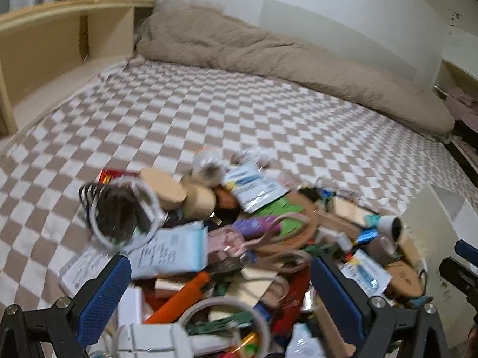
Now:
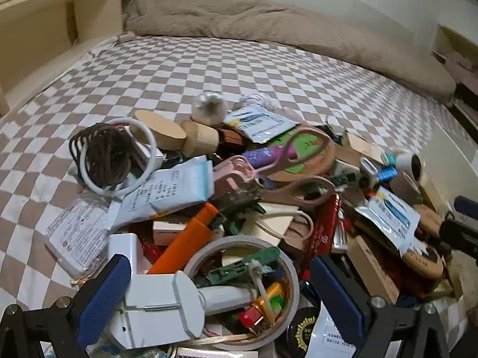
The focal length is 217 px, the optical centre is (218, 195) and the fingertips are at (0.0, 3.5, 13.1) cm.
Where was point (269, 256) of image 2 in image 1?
[245, 318]
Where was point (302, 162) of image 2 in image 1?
[283, 239]
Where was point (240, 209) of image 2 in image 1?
[228, 274]
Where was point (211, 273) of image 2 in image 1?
[200, 325]
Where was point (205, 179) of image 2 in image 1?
[200, 249]
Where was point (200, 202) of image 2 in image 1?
[195, 272]
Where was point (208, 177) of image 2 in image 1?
[203, 248]
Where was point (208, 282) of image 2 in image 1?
[197, 330]
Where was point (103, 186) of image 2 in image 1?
[110, 237]
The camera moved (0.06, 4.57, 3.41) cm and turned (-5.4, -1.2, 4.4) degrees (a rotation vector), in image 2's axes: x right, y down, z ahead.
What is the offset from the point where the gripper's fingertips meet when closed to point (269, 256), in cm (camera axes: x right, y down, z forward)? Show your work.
Same point in image 1: (245, 318)
Lens distortion: too large to triangulate
Estimated depth ≈ 13.6 cm
Right of the camera ≈ 3.3 cm
Down from the camera ≈ 4.1 cm
From the fingertips = (right, down, depth) - fingertips = (3.3, 4.1, 13.6) - (0.0, 3.5, 13.1) = (3.3, 0.6, 0.5) cm
Between the fingers? maybe
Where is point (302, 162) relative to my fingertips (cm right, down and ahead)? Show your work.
Same point in image 1: (283, 239)
Lens distortion: too large to triangulate
Estimated depth ≈ 18.8 cm
Right of the camera ≈ 7.8 cm
Down from the camera ≈ -3.0 cm
From the fingertips = (right, down, depth) - fingertips = (7.8, -3.0, 18.8) - (0.0, 3.5, 13.1) = (7.8, -6.5, 5.7) cm
Between the fingers? no
